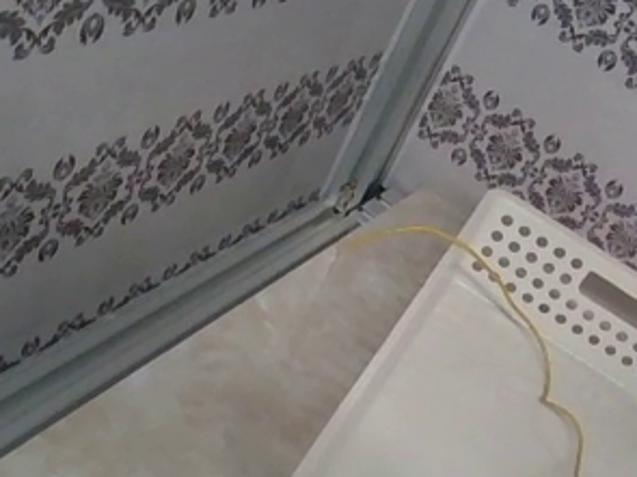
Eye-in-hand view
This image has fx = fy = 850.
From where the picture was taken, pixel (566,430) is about 560 millimetres away.
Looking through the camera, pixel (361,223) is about 696 millimetres away.
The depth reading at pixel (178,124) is 496 millimetres.
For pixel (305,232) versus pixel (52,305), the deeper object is pixel (305,232).
